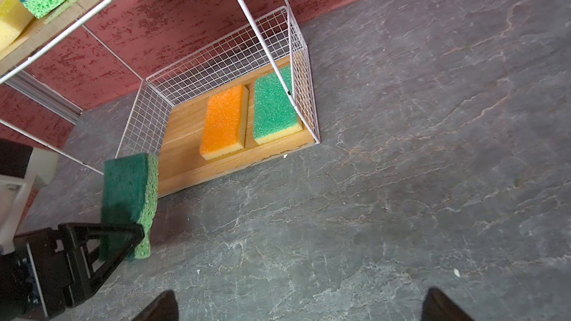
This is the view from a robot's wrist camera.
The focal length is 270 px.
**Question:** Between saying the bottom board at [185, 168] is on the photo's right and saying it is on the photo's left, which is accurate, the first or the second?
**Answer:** The second.

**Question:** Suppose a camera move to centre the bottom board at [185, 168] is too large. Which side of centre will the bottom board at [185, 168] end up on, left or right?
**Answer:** Right.

